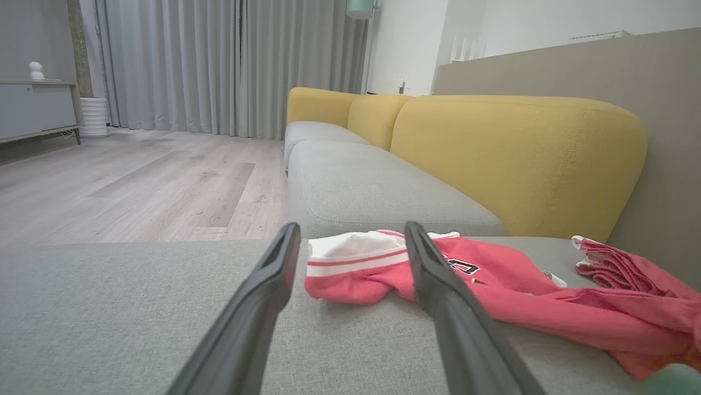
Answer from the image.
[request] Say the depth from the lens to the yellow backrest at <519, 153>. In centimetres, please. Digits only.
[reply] 74.6
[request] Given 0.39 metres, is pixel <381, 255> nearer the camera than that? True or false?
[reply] true
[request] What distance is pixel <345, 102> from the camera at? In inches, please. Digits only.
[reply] 103.6
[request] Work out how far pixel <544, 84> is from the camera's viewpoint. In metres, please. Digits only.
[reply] 1.022
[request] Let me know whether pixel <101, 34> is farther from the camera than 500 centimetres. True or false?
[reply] false
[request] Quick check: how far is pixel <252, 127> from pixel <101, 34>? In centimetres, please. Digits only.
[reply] 174.4
